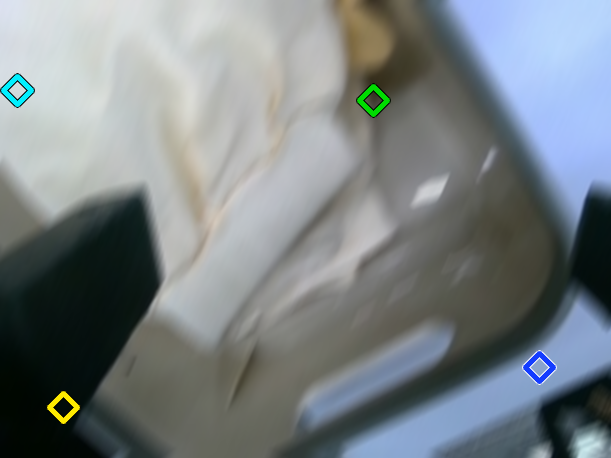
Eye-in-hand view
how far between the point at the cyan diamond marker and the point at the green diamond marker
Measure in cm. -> About 15.4 cm.
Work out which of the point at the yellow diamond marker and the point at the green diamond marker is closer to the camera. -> It's the point at the yellow diamond marker.
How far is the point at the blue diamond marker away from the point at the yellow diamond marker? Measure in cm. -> Estimated: 25.0 cm.
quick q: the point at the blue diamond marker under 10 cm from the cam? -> No.
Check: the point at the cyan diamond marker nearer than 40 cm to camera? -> Yes.
